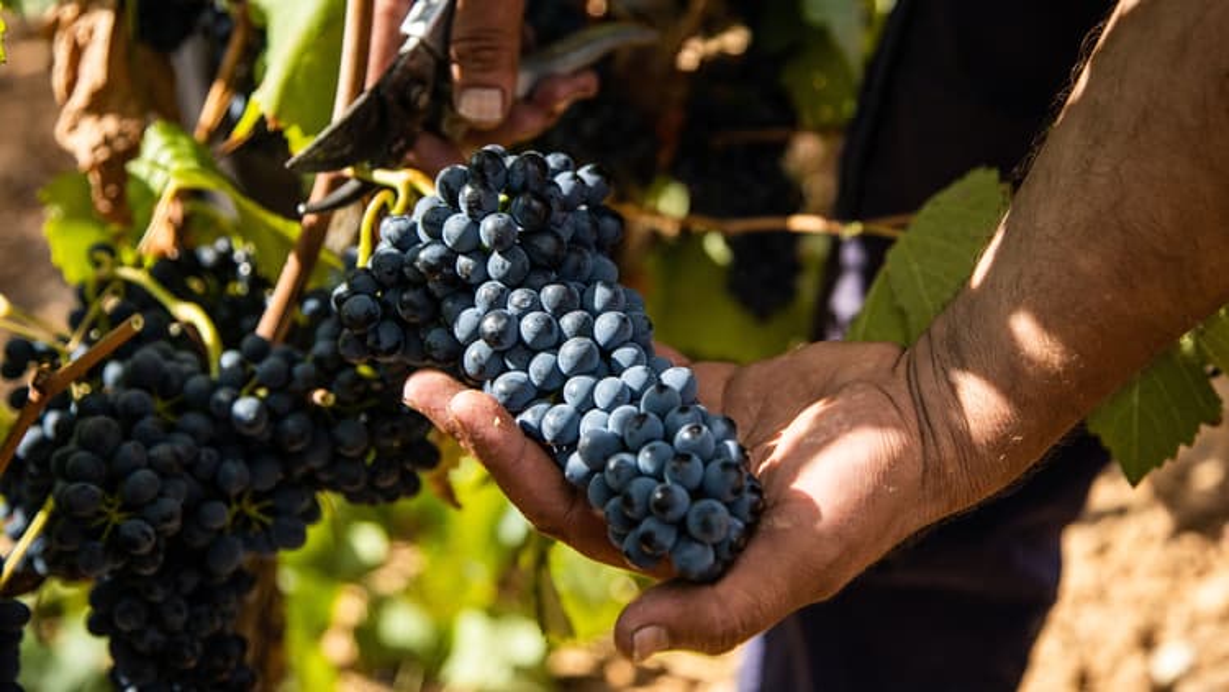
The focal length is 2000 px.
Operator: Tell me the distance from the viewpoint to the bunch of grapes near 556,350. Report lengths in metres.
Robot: The z-distance from the camera to the bunch of grapes near 556,350 is 0.675 metres.
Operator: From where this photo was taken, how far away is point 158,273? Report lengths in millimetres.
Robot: The range from the camera to point 158,273 is 842 millimetres.
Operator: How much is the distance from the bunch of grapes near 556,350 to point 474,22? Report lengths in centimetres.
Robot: The estimated distance from point 474,22 to the bunch of grapes near 556,350 is 16.4 centimetres.
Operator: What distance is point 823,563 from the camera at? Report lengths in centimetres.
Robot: The depth of point 823,563 is 64.1 centimetres.
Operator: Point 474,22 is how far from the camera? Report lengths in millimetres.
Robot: Along the camera's viewing axis, point 474,22 is 773 millimetres out.
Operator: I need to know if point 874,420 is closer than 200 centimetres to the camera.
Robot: Yes.
